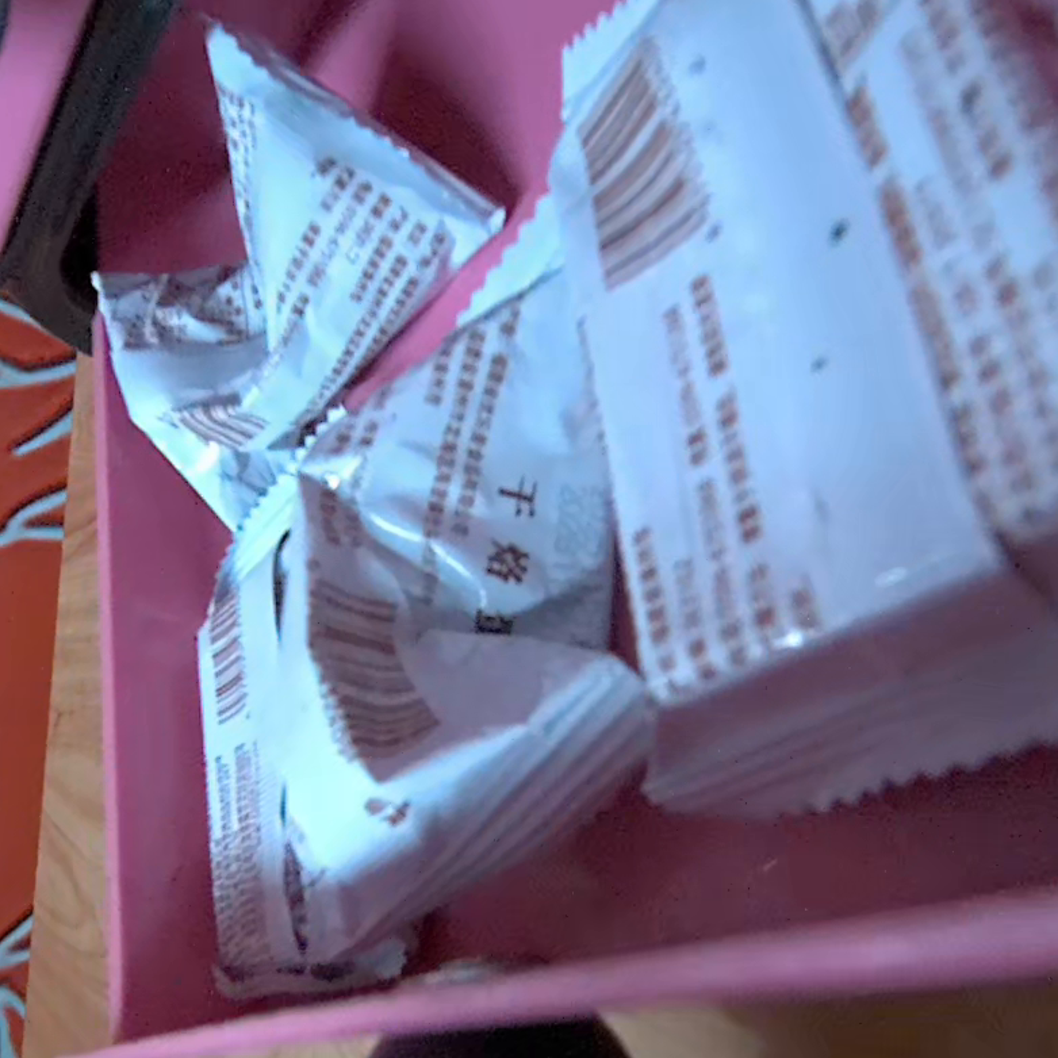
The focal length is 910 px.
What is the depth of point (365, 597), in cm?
11.3
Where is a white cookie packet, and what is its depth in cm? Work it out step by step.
Location: (244, 347)
Opposite edges: (122, 391), (366, 117)
Apparent size = sqrt((366 - 122)^2 + (391 - 117)^2) = 367 px
Physical size ≈ 6.2 cm
Distance = focal length * physical size / apparent size = 910 * 6.2 / 367 = 15.4 cm
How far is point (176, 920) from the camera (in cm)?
14.5
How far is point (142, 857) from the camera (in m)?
0.148
